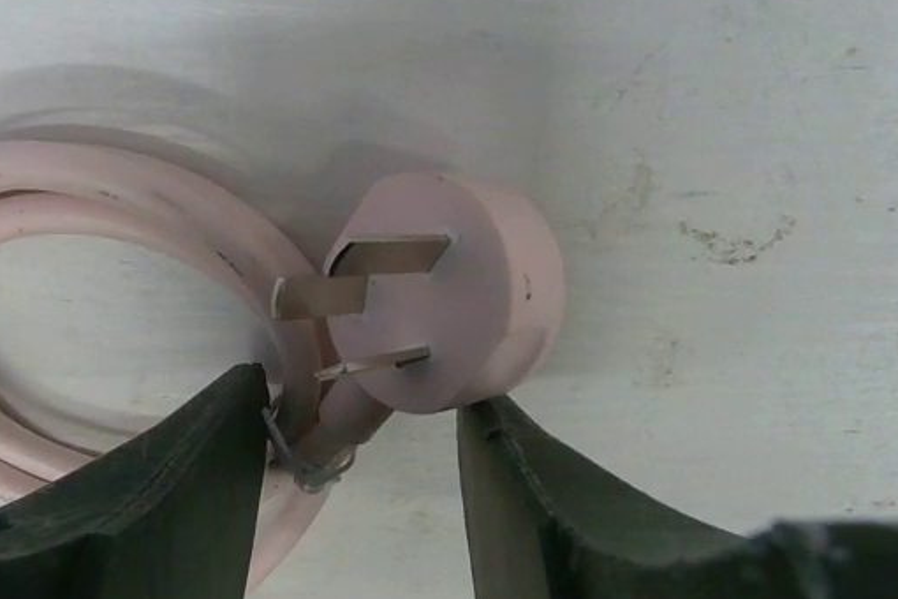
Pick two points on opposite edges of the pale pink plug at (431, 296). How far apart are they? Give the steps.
Real span ~ 3.8 cm
Endpoints: (352, 217), (518, 382)
Apparent span = sqrt((518 - 352)**2 + (382 - 217)**2) = 234 px
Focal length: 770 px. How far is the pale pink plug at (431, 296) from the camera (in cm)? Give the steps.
Distance = focal length * real span / apparent span = 770 * 3.8 / 234 = 12.5 cm
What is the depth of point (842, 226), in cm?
13.1
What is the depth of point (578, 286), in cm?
14.0
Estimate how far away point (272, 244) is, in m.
0.132
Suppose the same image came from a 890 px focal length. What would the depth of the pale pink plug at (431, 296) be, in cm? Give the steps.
Distance = focal length * real span / apparent span = 890 * 3.8 / 234 = 14.5 cm
